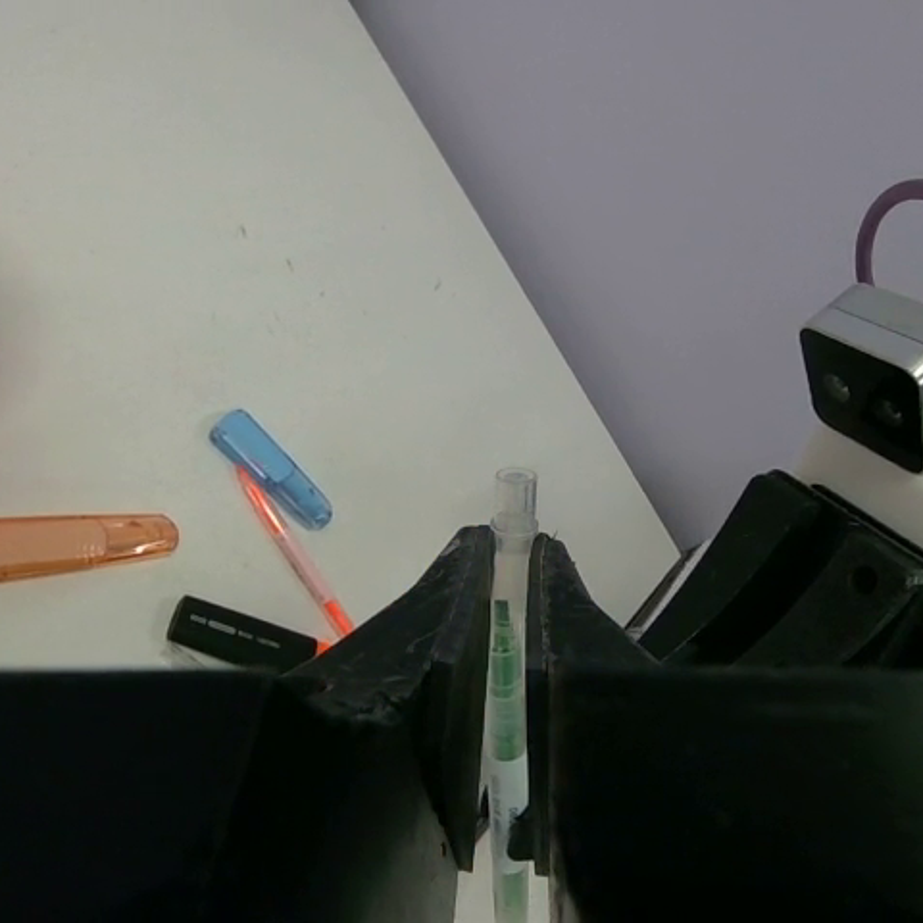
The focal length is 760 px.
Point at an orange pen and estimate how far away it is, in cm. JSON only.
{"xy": [302, 566], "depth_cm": 43.4}
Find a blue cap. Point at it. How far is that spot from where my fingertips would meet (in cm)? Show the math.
Where the fingertips would meet: at (509, 553), depth ≈ 14.9 cm
Blue cap: at (239, 437), depth ≈ 42.7 cm
Ahead = object depth - fingertip depth = 42.7 - 14.9 = 27.8 cm
Right of the fingertips ≈ -16.5 cm
Down from the fingertips ≈ -3.4 cm
Straight-line distance = sqrt(ahead^2 + right^2 + down^2) = sqrt(27.8^2 + (-16.5)^2 + (-3.4)^2) = 32.5 cm
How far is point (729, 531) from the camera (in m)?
0.222
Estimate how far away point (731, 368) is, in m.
0.720
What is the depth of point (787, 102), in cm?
62.5
